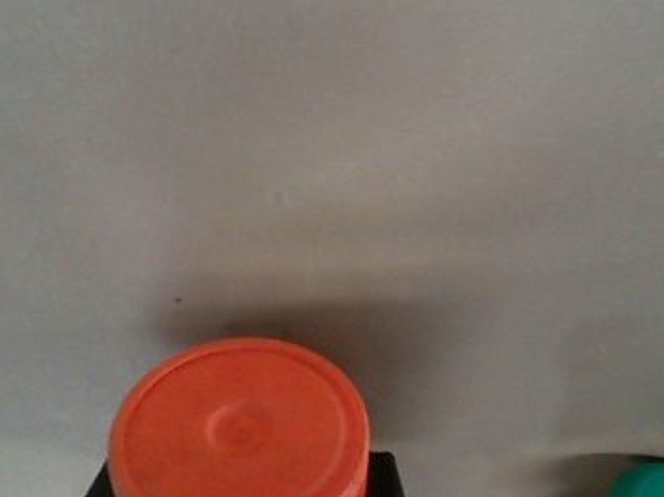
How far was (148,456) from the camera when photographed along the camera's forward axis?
0.123 meters

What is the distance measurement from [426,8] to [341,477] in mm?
75

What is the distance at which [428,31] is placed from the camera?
4.40 inches

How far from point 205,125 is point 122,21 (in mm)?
21

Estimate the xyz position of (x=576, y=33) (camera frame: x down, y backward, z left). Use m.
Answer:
(-0.033, -0.112, -0.037)

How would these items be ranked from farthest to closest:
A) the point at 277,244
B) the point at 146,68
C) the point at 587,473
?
the point at 587,473 → the point at 277,244 → the point at 146,68

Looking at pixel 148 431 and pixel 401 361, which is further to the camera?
pixel 401 361

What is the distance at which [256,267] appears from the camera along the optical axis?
14.0 cm

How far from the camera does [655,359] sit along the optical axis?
0.153 m

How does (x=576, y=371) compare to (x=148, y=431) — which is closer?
(x=148, y=431)

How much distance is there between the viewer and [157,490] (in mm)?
118

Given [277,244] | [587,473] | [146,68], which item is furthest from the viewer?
[587,473]

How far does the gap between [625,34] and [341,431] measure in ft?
0.255

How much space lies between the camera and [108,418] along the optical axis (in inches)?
6.54

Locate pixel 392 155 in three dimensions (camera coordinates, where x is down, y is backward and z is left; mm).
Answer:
(-16, -125, -10)

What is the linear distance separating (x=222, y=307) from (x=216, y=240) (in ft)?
0.053

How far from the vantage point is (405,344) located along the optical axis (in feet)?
0.496

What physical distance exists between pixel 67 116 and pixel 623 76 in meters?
0.091

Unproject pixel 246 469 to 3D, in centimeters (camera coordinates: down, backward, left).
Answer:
(3.6, -12.1, 1.4)

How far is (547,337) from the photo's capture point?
15.0 centimetres

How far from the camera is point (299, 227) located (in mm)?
134

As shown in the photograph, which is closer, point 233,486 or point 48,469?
point 233,486

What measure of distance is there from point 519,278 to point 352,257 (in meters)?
0.032
